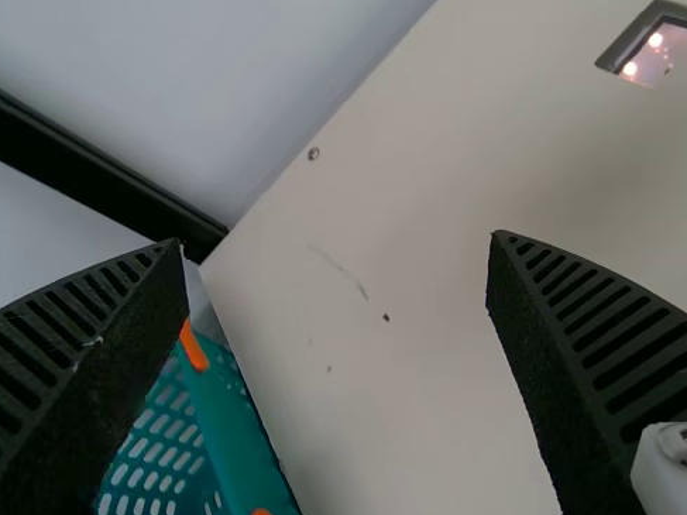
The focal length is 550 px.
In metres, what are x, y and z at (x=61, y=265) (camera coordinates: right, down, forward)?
(-0.285, 0.008, 0.568)

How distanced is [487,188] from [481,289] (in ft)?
0.26

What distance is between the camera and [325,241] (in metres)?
0.48

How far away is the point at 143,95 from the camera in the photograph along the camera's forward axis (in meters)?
0.51

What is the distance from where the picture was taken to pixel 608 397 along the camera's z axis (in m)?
0.08

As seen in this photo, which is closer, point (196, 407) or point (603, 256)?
point (603, 256)

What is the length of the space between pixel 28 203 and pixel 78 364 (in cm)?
49.9

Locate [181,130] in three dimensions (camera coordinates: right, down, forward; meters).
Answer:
(-0.156, -0.123, 0.538)

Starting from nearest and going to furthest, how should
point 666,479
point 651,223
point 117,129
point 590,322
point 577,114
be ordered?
1. point 666,479
2. point 590,322
3. point 651,223
4. point 577,114
5. point 117,129

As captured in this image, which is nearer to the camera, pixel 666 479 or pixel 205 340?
pixel 666 479

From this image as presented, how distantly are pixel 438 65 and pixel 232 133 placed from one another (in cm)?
21.6

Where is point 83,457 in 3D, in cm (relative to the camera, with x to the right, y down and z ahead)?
(-4.3, 3.3, 9.3)

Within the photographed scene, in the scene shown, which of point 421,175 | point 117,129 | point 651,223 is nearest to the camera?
point 651,223

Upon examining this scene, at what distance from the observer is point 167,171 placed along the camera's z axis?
55.5 cm

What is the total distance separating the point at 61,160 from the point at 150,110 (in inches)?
3.62

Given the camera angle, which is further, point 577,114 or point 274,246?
point 274,246

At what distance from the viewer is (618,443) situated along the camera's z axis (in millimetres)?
73

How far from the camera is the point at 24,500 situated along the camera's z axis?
3.04 inches

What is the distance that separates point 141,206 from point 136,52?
5.38 inches

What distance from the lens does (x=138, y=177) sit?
534 millimetres

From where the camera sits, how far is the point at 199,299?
60.3 centimetres

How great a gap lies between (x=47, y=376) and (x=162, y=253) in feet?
0.14

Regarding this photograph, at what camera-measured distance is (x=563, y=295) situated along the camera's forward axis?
105 millimetres
